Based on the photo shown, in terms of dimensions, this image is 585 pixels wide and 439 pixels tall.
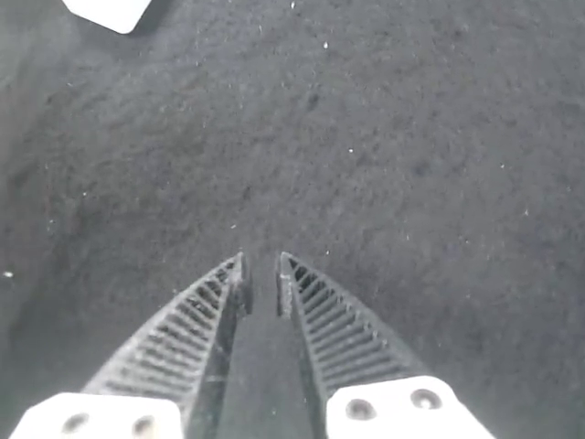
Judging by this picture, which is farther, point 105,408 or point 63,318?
point 63,318

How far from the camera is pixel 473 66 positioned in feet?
0.548

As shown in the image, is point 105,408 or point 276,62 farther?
point 276,62

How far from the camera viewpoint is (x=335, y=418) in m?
0.073

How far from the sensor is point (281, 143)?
0.162 meters

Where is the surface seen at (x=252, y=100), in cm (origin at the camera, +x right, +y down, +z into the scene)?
(-1.4, -4.5, 16.5)

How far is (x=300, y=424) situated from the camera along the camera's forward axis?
0.468 feet

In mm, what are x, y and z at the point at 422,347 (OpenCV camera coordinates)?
(48, 47, 147)

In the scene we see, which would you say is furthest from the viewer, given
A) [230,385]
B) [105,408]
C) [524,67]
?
[524,67]

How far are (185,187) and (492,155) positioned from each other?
11.8cm

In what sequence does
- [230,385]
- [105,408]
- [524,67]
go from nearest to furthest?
[105,408], [230,385], [524,67]

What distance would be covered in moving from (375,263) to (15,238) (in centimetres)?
13.4

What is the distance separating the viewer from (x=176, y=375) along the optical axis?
84 mm

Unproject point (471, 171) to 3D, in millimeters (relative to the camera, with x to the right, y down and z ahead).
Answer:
(70, -16, 159)

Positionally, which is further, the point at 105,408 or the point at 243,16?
the point at 243,16

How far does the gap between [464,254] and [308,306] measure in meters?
0.076

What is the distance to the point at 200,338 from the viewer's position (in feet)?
0.306

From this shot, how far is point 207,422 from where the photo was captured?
0.284 feet

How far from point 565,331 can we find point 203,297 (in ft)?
0.419

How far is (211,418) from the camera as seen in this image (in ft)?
0.296

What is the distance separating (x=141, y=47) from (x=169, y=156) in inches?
1.91

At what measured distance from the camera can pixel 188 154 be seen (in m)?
0.161

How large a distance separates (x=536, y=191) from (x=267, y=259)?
0.342ft
